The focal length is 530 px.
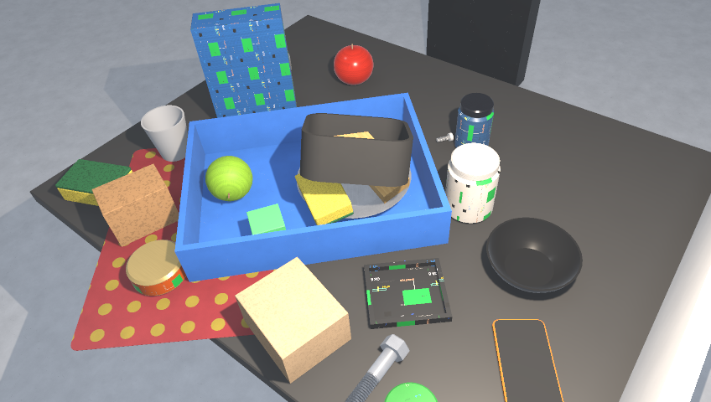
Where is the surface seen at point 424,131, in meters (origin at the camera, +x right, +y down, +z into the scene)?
(0.133, -0.134, 1.016)

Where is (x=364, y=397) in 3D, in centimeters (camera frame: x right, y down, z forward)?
(1.1, 24.1, 64.9)

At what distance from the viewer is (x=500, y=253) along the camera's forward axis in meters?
0.793

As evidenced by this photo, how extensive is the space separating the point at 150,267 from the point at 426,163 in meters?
0.451

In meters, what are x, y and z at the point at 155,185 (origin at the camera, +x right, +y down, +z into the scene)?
(-0.316, -0.025, 0.838)

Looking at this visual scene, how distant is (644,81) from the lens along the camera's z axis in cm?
209.8

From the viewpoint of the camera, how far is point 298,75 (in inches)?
46.05

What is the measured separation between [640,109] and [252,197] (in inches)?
65.87

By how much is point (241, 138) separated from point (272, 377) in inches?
18.32

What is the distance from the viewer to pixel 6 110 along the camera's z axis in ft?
7.229

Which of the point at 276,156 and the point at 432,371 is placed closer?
the point at 432,371

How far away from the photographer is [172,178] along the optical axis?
962 mm

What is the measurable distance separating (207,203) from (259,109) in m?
0.235

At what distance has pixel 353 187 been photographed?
0.912 m

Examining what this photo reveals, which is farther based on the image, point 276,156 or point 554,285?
point 276,156

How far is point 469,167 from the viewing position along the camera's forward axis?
0.783 meters

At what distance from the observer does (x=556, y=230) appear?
788mm

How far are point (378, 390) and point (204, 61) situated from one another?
0.639 metres

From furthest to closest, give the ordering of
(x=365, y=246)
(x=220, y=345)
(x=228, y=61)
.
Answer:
(x=228, y=61), (x=365, y=246), (x=220, y=345)

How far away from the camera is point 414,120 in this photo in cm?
92.1

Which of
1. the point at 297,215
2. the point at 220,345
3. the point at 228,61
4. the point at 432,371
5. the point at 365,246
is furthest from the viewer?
the point at 228,61

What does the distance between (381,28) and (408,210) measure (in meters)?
1.817

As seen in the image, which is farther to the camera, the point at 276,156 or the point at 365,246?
the point at 276,156
